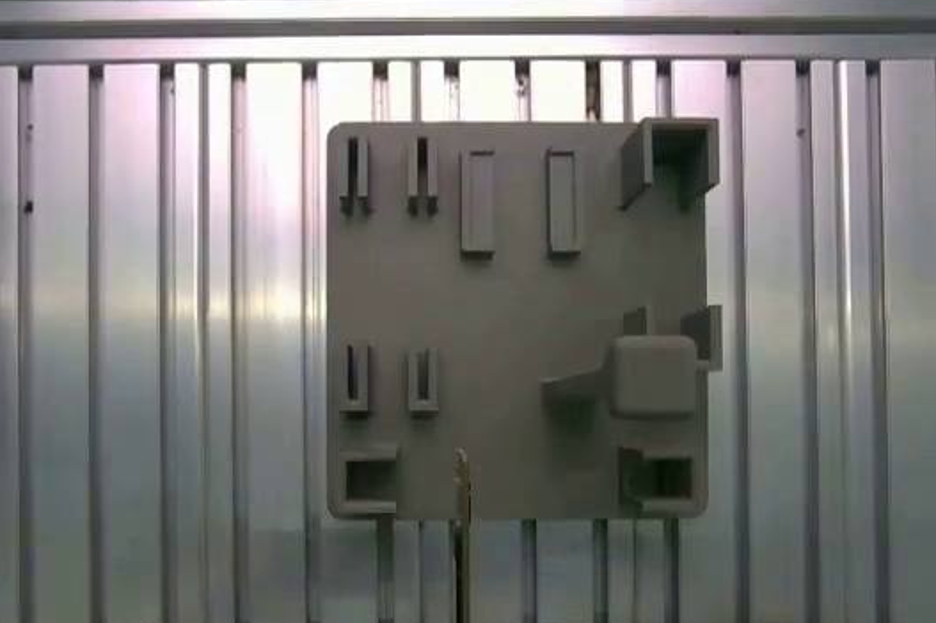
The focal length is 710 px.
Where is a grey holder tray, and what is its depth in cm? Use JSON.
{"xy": [521, 323], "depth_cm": 38.2}
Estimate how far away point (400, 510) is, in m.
0.383
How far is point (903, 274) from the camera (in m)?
0.392
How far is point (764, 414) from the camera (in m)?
0.390
